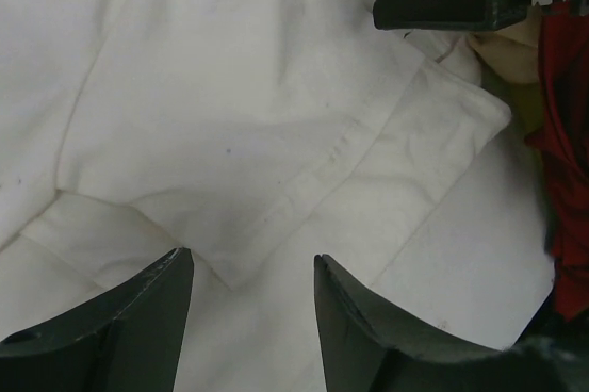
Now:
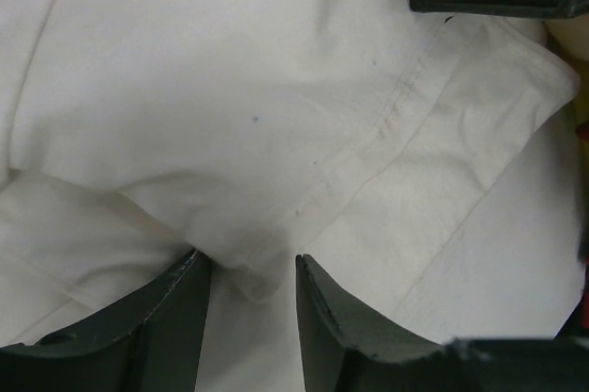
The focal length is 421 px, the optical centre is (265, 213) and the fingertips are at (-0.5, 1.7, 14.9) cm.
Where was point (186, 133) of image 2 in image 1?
[178, 162]
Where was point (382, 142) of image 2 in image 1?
[333, 165]
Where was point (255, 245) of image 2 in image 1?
[233, 245]
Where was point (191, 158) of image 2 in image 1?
[181, 179]
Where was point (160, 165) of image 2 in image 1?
[159, 185]
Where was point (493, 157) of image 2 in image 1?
[441, 175]
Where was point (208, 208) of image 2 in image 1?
[194, 216]
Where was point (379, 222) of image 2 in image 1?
[339, 229]
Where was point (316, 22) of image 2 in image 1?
[276, 78]
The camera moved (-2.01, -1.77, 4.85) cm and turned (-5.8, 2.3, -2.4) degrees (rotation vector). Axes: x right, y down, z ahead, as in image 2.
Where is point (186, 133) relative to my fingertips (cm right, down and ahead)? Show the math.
Match in image 1: (178, 162)
Lens distortion: small
Without the rotation = (178, 162) rotated by (5.8, -2.3, 2.4) degrees = (162, 113)
Parallax in x = 162 - 186 = -24 px
Pixels from centre = 162 - 265 = -103 px
Depth = (focal length × move right - pixels from centre × move ahead) / parallax = (421 × (-2.01) - (-103) × 4.85) / (-24) = (-846.21 - (-499.55)) / (-24) = -346.66 / (-24) = 14.4 cm
Right of the camera = (x - centre x) × depth / focal length = (186 - 265) × 14.4 / 421 = -2.7 cm
Down from the camera = (y - centre y) × depth / focal length = (133 - 213) × 14.4 / 421 = -2.7 cm
From the fingertips = (right, down, depth) - fingertips = (-2.7, -2.7, 14.4) - (-0.5, 1.7, 14.9) = (-2.2, -4.4, -0.5) cm
Is that point where the fingertips would close? no
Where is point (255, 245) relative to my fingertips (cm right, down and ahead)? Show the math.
Match in image 1: (233, 245)
Lens distortion: small
Without the rotation = (233, 245) rotated by (5.8, -2.3, 2.4) degrees = (216, 201)
Parallax in y = 201 - 245 = -44 px
Pixels from centre = 201 - 213 = -12 px
Depth = (focal length × move down - pixels from centre × move ahead) / parallax = (421 × (-1.77) - (-12) × 4.85) / (-44) = (-745.17 - (-58.2)) / (-44) = -686.97 / (-44) = 15.6 cm
Right of the camera = (x - centre x) × depth / focal length = (255 - 265) × 15.6 / 421 = -0.4 cm
Down from the camera = (y - centre y) × depth / focal length = (245 - 213) × 15.6 / 421 = 1.2 cm
From the fingertips = (right, down, depth) - fingertips = (-0.4, 1.2, 15.6) - (-0.5, 1.7, 14.9) = (0.1, -0.5, 0.7) cm
Is that point where the fingertips would close? maybe
